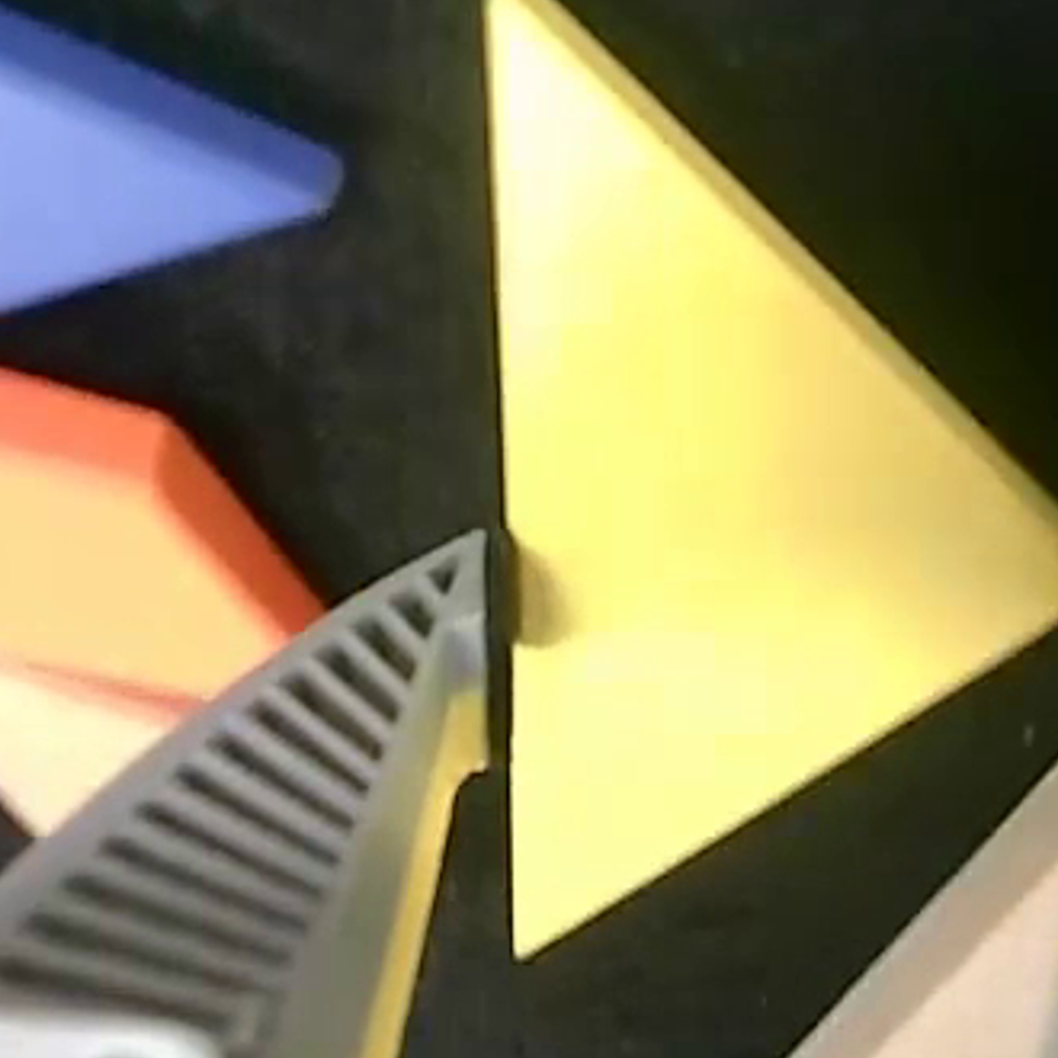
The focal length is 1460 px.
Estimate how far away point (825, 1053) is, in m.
0.156
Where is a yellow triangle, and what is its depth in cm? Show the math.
Position in the image: (774, 537)
Edges: (503, 460), (993, 445)
Apparent size = √((993 - 503)² + (460 - 445)²) = 490 px
Actual size ≈ 3.9 cm
Depth = focal length × actual size / apparent size = 1460 × 3.9 / 490 = 11.6 cm
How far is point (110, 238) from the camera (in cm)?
10.3
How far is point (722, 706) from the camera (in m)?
0.129
